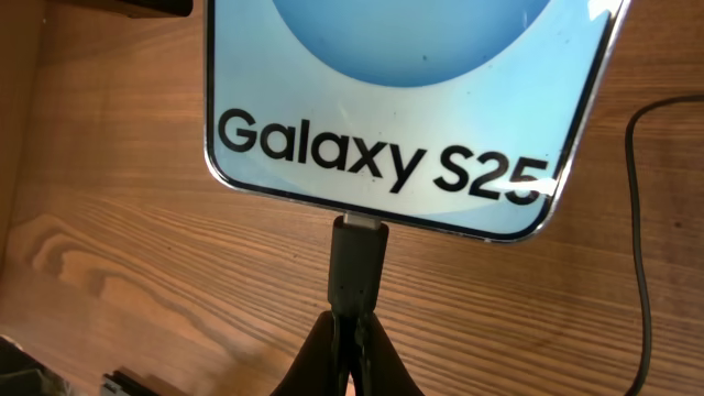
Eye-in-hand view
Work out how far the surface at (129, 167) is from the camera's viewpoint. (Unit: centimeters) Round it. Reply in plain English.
Along the camera's viewing axis, the surface at (129, 167) is 52 cm out.

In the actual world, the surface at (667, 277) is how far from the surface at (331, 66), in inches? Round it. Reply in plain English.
As the crow flies, the surface at (667, 277) to the surface at (331, 66) is 11 in.

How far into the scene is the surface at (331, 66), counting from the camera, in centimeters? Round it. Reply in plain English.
The z-distance from the camera to the surface at (331, 66) is 7 cm.

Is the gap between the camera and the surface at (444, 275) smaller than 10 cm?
nope

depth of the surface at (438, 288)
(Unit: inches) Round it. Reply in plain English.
Looking through the camera, the surface at (438, 288) is about 12 in away.

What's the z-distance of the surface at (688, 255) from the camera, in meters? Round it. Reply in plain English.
The distance from the camera to the surface at (688, 255) is 0.23 m.

